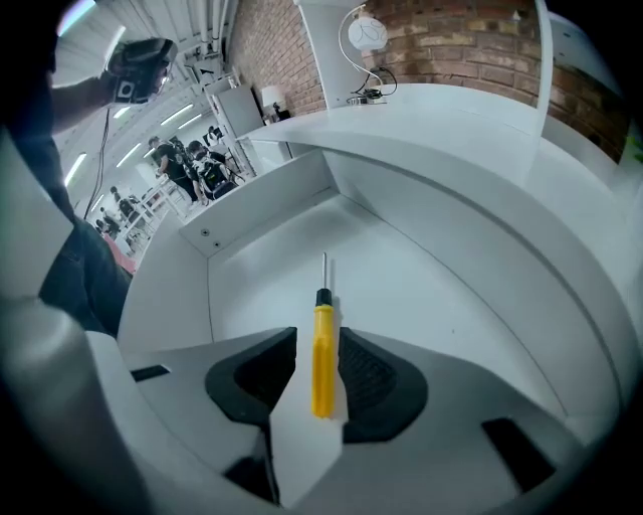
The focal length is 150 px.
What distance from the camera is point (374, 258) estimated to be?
17.6 cm

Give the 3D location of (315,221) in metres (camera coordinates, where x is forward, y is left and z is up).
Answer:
(0.244, 0.009, 0.055)

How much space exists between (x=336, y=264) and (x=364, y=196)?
0.381 ft

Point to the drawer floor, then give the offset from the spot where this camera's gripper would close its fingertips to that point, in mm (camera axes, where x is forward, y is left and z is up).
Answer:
[431, 282], offset (33, -125, 24)

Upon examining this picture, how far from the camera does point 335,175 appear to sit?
255mm

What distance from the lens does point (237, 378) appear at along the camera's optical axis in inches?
1.86

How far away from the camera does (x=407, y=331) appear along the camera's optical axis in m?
0.120

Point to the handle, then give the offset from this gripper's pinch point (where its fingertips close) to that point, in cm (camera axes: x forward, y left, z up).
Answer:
(323, 352), offset (1.8, -0.9, -3.6)

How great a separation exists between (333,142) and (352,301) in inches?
5.92

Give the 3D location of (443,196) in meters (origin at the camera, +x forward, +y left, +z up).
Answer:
(0.106, -0.107, 0.051)

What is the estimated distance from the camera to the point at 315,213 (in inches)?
10.10

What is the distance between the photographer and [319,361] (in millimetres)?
119

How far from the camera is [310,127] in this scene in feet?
0.485

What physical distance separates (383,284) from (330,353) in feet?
0.291

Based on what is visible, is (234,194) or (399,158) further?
(234,194)

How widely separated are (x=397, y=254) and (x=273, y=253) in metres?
0.172

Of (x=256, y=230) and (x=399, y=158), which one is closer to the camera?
(x=399, y=158)

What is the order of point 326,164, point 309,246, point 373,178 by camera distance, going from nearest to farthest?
point 373,178 < point 309,246 < point 326,164

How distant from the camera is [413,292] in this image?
0.460 ft
